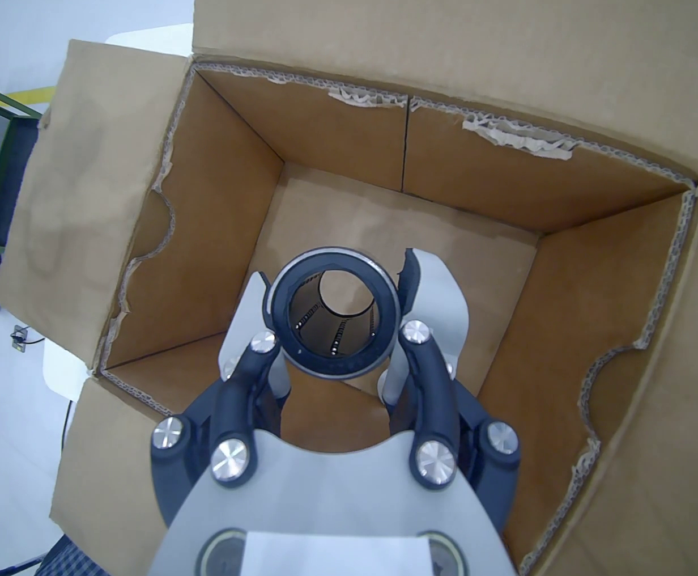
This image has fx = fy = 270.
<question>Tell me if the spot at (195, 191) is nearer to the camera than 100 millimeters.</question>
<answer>No</answer>
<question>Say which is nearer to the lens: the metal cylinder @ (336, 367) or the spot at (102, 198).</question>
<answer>The metal cylinder @ (336, 367) is nearer.</answer>
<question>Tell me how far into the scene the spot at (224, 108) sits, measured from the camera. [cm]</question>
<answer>Approximately 18.7 centimeters.</answer>
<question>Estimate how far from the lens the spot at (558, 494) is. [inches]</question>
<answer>Its depth is about 5.3 inches.</answer>
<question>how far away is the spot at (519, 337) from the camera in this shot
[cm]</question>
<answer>Around 23.6 centimeters.</answer>
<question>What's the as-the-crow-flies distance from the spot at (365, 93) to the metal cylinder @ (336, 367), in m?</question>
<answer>About 0.138 meters, straight-line.</answer>
